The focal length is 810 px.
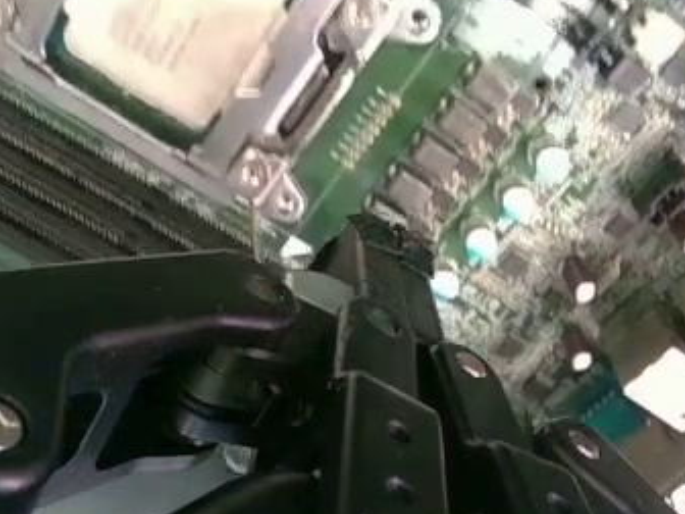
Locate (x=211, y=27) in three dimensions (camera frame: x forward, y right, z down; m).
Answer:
(0.182, -0.029, -0.051)

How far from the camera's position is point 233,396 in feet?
0.348

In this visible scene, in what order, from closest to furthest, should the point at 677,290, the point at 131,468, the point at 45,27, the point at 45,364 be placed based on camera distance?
the point at 45,364 → the point at 131,468 → the point at 45,27 → the point at 677,290

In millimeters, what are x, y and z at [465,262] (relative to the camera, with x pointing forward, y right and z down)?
(216, 33, 2)

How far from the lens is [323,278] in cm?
13.3

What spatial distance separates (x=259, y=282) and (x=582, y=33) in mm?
111

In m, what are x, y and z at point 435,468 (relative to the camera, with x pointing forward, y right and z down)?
(0.088, 0.010, 0.023)

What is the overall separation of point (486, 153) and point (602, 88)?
30 millimetres

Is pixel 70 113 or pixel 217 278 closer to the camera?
pixel 217 278

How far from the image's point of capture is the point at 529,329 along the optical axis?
0.226 m

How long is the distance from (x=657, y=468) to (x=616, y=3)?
11.7 centimetres

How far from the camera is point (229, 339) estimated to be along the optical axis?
10.2 cm

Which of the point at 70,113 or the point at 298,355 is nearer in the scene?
the point at 298,355

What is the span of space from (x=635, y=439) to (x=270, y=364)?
0.151m

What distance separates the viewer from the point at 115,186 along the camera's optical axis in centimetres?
20.9

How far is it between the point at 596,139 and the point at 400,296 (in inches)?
3.49

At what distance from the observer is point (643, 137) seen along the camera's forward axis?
19.8cm

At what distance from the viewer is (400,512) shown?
78 millimetres

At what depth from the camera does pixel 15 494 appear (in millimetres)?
65

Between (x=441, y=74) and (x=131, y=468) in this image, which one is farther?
(x=441, y=74)

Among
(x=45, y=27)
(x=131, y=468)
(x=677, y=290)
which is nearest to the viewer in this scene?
(x=131, y=468)

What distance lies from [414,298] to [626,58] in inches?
2.92

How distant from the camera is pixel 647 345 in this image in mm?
202
